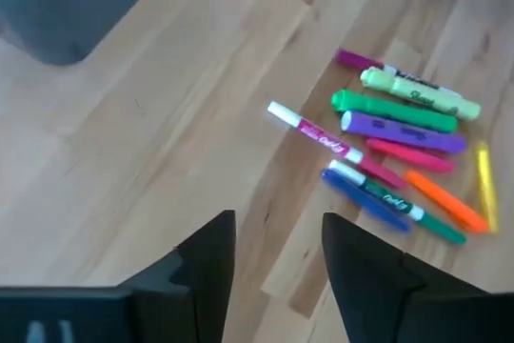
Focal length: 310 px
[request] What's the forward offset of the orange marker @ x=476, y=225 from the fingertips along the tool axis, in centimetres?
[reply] About 14.6 cm
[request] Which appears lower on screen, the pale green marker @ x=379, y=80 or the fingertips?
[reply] The fingertips
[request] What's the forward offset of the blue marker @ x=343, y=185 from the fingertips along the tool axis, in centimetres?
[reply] About 14.1 cm
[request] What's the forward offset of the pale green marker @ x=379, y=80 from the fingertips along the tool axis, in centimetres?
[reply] About 19.6 cm
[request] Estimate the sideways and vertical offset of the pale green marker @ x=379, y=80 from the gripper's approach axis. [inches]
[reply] Right: 3.9 in and up: 1.6 in
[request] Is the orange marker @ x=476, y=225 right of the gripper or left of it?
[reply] Right
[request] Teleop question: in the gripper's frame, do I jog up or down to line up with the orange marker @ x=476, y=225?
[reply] Down
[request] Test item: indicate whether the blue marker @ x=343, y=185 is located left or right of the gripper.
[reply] Right
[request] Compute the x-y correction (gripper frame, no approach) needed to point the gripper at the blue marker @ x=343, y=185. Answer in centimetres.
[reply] Right: 6.0 cm and down: 4.0 cm
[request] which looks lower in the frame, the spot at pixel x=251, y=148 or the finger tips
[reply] The finger tips
